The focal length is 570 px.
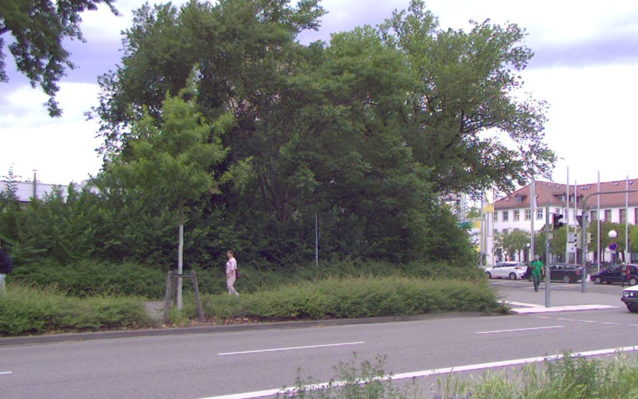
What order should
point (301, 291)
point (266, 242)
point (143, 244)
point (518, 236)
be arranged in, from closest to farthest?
point (301, 291) → point (143, 244) → point (266, 242) → point (518, 236)

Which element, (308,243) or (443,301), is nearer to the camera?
(443,301)

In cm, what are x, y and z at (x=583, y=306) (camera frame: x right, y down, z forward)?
(830, 325, 1792)

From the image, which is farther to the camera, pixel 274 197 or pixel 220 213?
pixel 274 197

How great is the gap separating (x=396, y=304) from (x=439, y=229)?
43.7 ft

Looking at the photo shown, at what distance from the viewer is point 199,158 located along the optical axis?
498 inches

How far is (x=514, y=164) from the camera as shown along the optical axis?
3407cm

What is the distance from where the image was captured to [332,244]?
79.3ft

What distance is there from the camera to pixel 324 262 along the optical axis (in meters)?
22.5

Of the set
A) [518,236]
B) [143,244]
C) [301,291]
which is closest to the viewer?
[301,291]

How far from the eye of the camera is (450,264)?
25.5 metres

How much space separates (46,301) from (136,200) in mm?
8404

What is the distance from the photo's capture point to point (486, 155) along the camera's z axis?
32.9 meters

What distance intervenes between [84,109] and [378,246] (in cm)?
1275

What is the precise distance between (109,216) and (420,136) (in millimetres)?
16517

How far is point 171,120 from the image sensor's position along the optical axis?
12.7 metres

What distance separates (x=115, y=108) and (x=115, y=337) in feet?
35.1

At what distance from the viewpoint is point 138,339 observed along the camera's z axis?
10.1 meters

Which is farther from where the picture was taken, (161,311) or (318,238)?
(318,238)

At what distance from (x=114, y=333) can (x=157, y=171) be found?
3.62m

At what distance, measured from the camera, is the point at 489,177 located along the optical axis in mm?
40690

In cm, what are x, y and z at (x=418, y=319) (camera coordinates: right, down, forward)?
(246, 286, 1398)

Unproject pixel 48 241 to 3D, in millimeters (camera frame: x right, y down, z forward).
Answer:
(-8476, 1255, 17370)
